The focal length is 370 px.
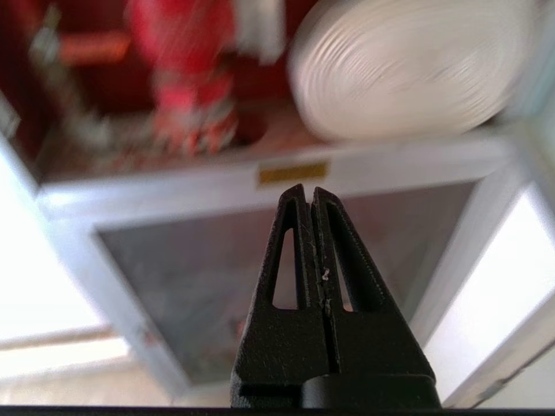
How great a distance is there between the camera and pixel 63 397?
3.906ft

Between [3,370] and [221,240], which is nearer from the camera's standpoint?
[221,240]

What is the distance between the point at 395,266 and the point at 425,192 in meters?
0.188

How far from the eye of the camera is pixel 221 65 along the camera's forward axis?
0.443m

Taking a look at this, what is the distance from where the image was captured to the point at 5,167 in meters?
0.417

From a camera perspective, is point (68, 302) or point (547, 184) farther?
point (68, 302)

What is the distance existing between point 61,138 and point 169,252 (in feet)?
0.730

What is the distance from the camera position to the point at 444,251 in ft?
2.229

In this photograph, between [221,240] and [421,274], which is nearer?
[221,240]

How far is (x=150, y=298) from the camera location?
25.77 inches

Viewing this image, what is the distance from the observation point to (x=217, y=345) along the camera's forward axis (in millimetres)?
825

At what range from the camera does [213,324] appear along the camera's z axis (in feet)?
2.476

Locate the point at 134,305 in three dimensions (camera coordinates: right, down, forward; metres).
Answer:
(-0.251, 0.171, 0.660)

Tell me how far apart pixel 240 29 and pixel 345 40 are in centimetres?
11.5

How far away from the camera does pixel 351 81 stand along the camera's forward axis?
1.460 ft

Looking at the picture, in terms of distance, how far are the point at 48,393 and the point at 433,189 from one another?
4.326 ft

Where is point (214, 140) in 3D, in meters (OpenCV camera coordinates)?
(-0.079, -0.085, 0.471)
